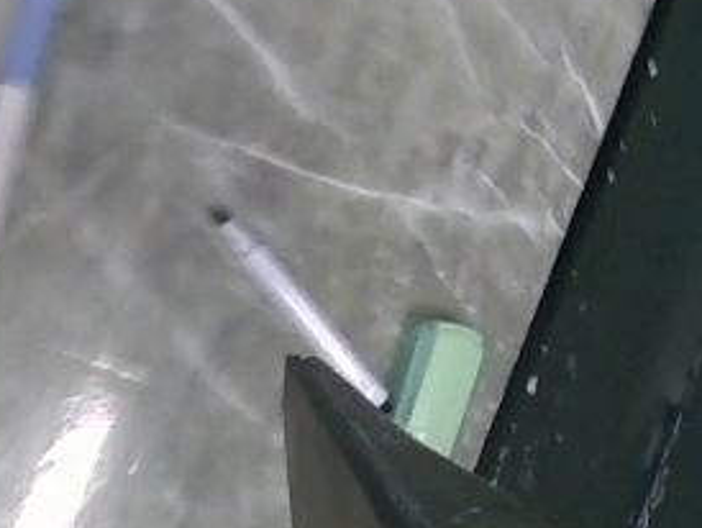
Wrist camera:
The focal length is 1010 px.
Q: Tell me whether the spot at (x=421, y=234) is closer to the camera than the spot at (x=134, y=16). True or false?
A: false
Q: How much is the distance from the spot at (x=11, y=134) to the spot at (x=462, y=516)?
A: 22.9 centimetres
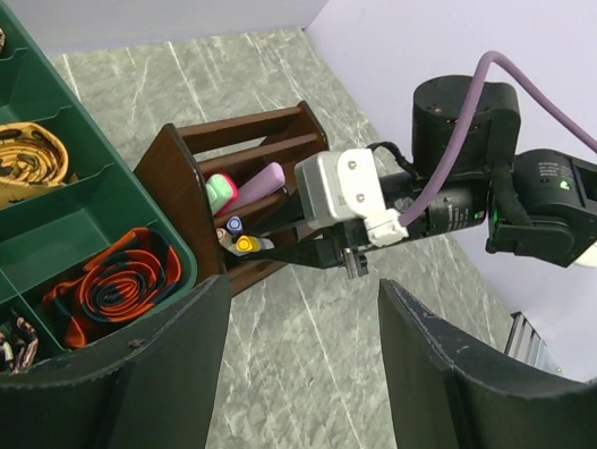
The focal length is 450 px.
Q: Tell me whether the spot at (x=344, y=9) is closer to the camera than the spot at (x=259, y=141). True or false?
A: false
Q: How much is the distance from the spot at (x=213, y=429) to the spot at (x=167, y=288)?
A: 14.3 centimetres
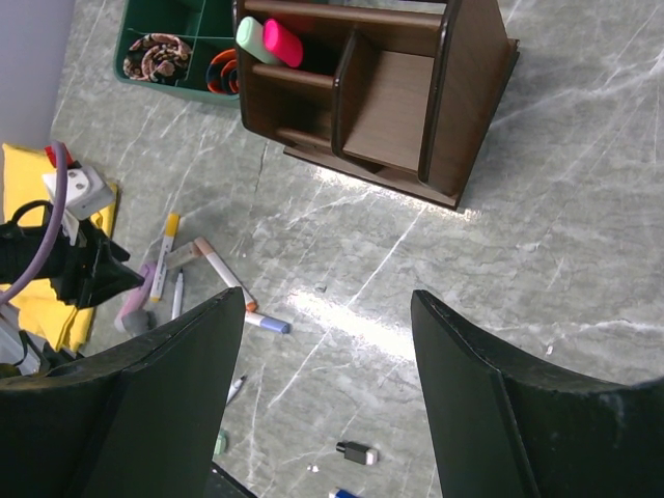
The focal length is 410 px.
Q: Tell me whether the spot at (x=646, y=21) is closer to the camera than the spot at (x=204, y=65). True or false?
A: true
Q: How much is the distance from the spot at (x=442, y=80) to the spot at (x=189, y=115)?
A: 40.0 centimetres
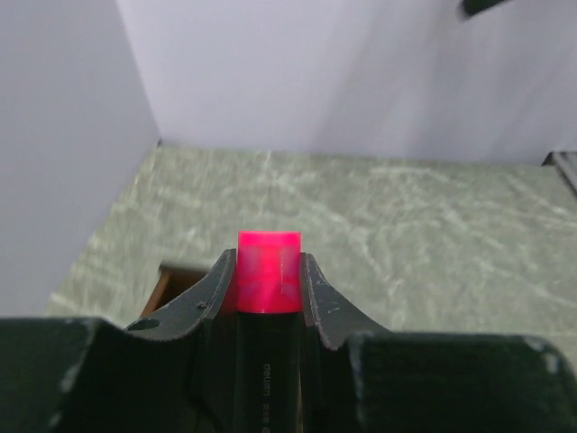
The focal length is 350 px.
Q: Tell me whether the spot at (x=28, y=103) is closer to the camera than the spot at (x=120, y=57). True or false?
A: true
Q: How much is the distance from the spot at (x=309, y=224) to the spot at (x=77, y=59)?
A: 37.5 centimetres
